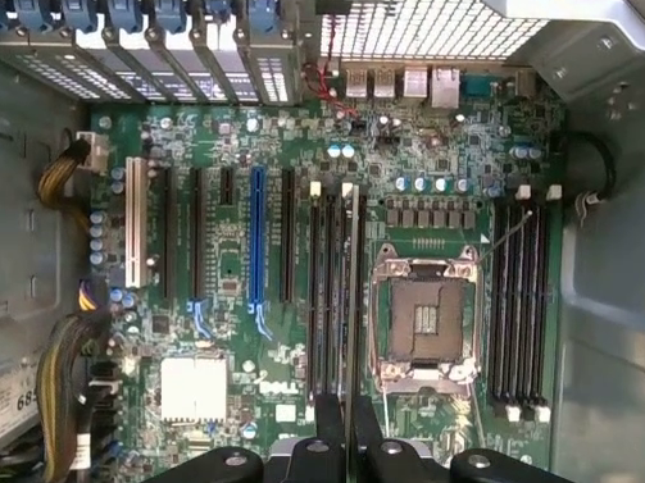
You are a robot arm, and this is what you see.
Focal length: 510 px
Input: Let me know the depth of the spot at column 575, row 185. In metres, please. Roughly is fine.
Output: 0.34 metres or so.
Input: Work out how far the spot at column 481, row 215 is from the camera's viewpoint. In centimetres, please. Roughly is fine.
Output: Close to 35 centimetres.
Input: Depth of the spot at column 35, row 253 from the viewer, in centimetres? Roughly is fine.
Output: 29 centimetres from the camera.
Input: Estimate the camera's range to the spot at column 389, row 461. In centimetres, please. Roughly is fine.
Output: Depth: 10 centimetres.
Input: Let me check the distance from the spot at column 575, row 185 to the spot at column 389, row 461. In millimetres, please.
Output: 292 millimetres
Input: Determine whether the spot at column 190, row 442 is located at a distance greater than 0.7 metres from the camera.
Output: no
